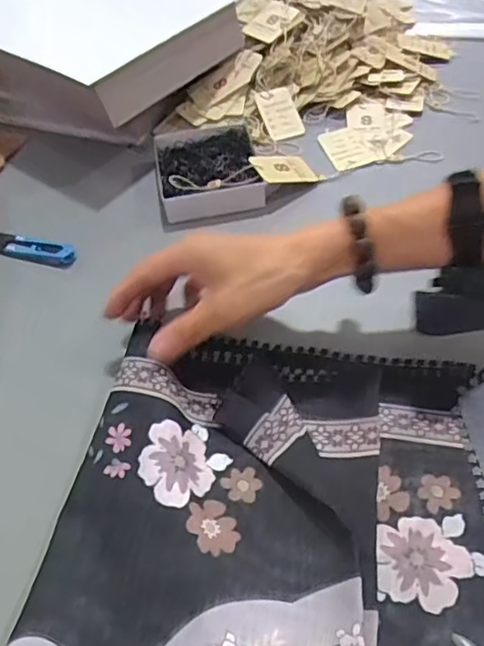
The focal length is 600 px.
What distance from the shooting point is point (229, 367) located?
1.497 feet

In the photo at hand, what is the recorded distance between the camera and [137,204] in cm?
58.9

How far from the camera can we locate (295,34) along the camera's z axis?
67.2cm

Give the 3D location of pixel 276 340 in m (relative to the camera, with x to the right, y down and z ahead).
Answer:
(0.028, 0.014, 0.469)

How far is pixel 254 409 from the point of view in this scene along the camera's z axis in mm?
416

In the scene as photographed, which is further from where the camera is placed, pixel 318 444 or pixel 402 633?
pixel 318 444

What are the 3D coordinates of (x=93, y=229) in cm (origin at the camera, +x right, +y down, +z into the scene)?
(-14.1, -8.9, 57.1)

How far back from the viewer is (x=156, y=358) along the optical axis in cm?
42.7

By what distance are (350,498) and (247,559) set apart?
0.075m

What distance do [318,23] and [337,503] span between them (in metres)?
0.542

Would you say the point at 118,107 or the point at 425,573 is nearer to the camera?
the point at 425,573

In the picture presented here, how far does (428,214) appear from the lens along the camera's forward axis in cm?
39.2

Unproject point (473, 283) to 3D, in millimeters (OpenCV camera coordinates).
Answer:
(152, -26, 391)

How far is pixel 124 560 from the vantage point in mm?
359

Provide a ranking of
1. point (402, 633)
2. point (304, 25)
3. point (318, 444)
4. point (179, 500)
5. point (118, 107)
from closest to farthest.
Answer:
point (402, 633), point (179, 500), point (318, 444), point (118, 107), point (304, 25)

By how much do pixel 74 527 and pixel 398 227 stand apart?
0.284 meters

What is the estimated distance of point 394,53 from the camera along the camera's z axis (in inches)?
27.59

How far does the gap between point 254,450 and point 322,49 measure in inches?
18.87

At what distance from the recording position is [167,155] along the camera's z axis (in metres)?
0.610

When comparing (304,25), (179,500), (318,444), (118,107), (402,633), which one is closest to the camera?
(402,633)

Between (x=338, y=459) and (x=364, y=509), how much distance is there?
40mm

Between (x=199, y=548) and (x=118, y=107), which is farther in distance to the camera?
(x=118, y=107)

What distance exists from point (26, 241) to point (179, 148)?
0.589ft
